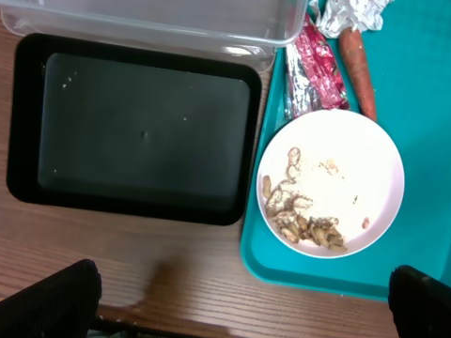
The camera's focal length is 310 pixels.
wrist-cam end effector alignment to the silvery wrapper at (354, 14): 12.5 centimetres to the right, 7.9 centimetres up.
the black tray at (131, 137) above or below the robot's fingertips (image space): Above.
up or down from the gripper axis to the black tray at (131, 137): Down.
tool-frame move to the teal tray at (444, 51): 25.7 centimetres to the right, 3.8 centimetres up, 34.8 centimetres forward.
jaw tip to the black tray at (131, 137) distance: 32.4 centimetres.
